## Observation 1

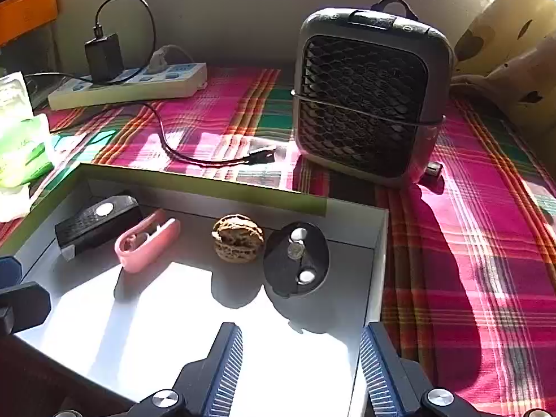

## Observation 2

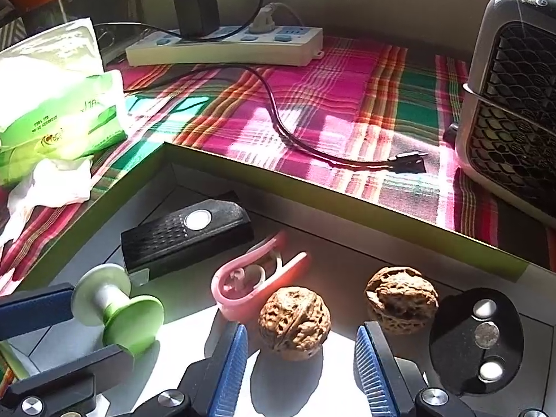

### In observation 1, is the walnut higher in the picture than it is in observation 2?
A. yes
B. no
A.

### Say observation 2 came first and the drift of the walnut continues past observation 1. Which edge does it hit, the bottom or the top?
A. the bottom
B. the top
B.

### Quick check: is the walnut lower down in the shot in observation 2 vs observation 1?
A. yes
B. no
A.

